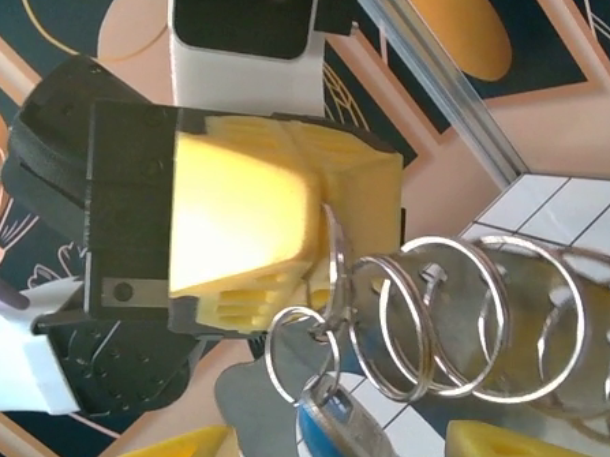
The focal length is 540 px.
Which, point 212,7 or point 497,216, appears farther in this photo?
point 497,216

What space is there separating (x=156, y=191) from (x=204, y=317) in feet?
0.183

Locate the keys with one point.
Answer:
(374,431)

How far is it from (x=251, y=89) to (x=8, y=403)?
0.714ft

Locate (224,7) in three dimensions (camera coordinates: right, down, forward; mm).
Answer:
(-23, -65, 162)

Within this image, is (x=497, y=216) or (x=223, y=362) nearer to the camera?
(x=497, y=216)

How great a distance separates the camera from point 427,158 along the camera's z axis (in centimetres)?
78.5

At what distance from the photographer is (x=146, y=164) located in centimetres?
16.3

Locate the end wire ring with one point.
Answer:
(365, 315)

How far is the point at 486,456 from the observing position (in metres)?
0.073

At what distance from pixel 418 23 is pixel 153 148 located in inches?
25.41

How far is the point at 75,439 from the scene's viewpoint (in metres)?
0.739

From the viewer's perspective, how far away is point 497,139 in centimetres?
77.2

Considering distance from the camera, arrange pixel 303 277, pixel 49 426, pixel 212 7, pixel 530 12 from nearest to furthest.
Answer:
pixel 303 277, pixel 212 7, pixel 530 12, pixel 49 426

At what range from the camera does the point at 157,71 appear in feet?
2.302

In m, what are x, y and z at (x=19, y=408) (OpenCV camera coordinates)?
(-0.147, 0.093, 0.279)

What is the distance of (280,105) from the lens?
0.180m

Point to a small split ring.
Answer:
(303,354)

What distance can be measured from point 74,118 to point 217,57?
0.092 metres

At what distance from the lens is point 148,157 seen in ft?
0.535
